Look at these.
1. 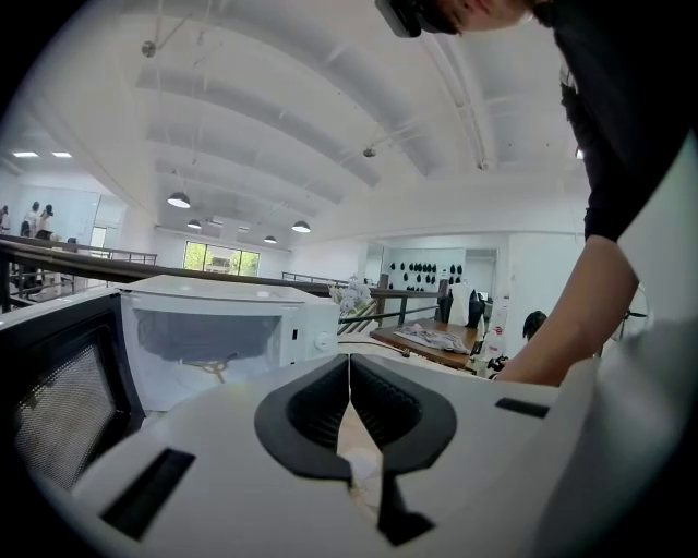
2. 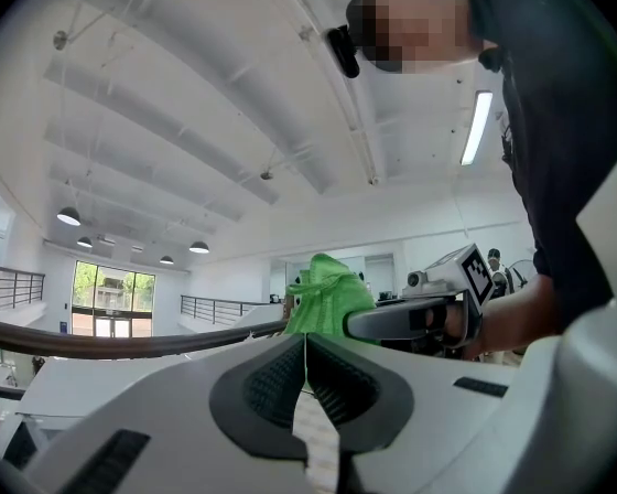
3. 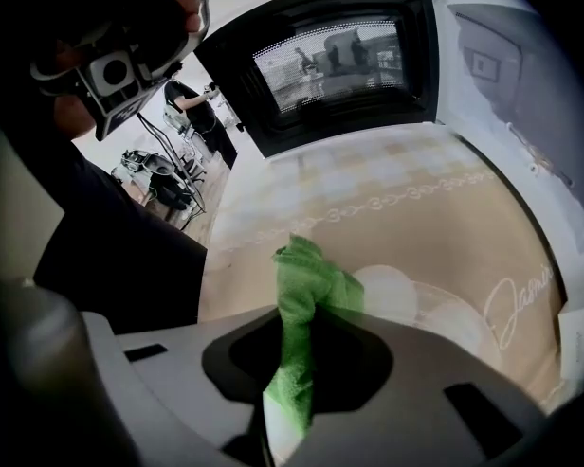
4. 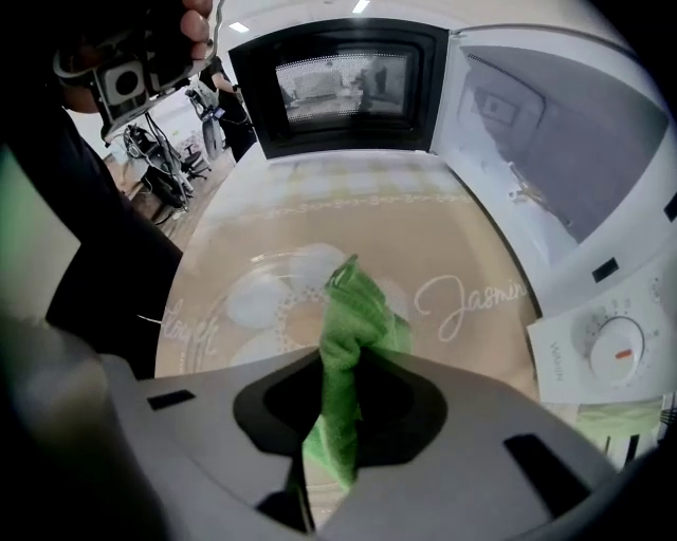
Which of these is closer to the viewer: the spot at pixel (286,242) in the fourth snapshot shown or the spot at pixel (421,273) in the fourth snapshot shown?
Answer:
spot at pixel (421,273) in the fourth snapshot shown
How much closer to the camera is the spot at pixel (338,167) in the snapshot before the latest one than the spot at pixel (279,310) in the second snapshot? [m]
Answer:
3.07
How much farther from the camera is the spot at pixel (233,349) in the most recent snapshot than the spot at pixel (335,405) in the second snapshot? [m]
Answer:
0.06
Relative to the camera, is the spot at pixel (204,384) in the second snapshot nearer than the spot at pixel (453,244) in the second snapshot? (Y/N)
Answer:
Y.
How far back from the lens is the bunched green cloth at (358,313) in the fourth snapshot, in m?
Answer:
0.10
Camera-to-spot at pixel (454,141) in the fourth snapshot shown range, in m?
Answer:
0.21
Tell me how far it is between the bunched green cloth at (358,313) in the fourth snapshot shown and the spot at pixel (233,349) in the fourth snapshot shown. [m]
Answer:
0.13
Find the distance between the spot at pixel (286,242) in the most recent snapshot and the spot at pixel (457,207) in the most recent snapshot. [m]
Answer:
0.24
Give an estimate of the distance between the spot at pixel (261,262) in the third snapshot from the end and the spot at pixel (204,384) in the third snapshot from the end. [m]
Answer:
4.36
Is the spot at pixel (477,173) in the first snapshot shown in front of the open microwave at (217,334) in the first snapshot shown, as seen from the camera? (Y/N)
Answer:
N.
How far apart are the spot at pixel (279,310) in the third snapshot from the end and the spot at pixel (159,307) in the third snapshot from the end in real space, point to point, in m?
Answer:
4.66
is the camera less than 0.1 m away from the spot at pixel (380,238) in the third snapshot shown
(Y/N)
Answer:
N.
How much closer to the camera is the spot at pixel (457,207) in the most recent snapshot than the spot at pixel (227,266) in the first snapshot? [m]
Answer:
4.53
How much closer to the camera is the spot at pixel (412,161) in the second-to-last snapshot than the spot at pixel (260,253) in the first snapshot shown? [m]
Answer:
4.99
